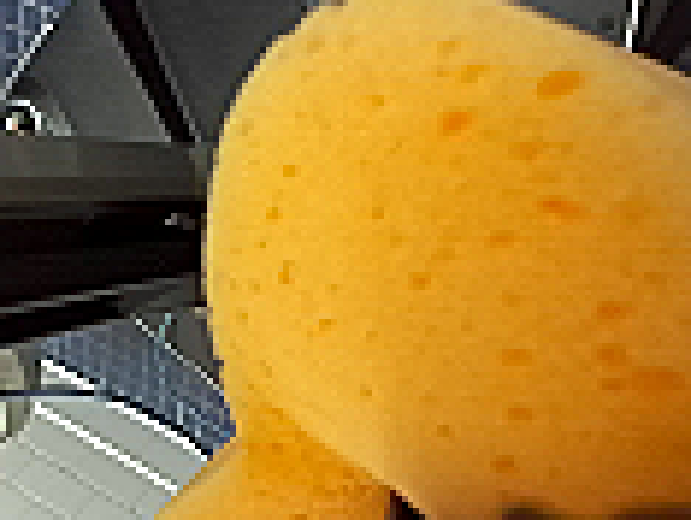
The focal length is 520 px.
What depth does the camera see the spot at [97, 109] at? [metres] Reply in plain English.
The distance between the lens and the spot at [97, 109] is 0.554 m.
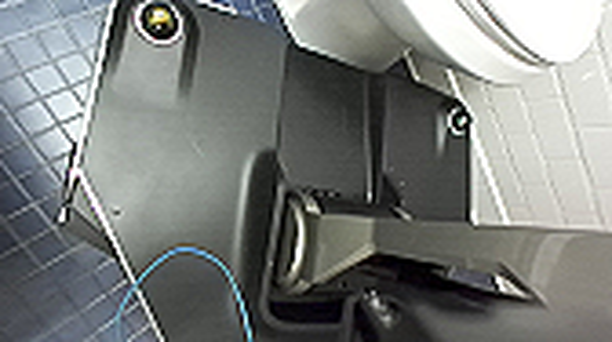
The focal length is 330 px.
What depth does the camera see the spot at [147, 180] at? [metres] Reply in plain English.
The distance between the lens and the spot at [147, 180] is 0.376 m.
